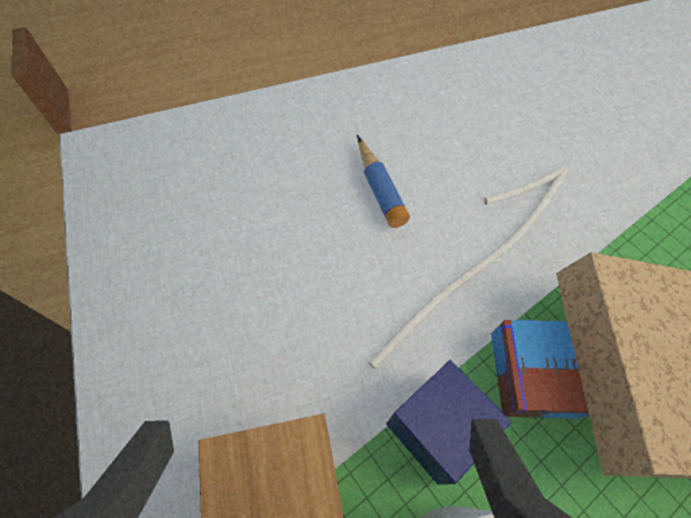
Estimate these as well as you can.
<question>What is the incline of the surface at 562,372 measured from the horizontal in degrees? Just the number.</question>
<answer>0</answer>
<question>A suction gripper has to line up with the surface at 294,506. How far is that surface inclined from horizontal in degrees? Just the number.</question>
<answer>0</answer>
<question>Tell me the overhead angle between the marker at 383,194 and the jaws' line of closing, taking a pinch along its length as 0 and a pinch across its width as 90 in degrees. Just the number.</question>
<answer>71</answer>
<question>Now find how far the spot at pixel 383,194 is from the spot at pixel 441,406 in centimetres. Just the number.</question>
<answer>16.2</answer>
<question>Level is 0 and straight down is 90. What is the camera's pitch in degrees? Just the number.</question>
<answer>62</answer>
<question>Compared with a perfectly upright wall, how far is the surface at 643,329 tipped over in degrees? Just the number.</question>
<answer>75</answer>
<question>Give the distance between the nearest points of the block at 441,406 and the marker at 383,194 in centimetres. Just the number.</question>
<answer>11.3</answer>
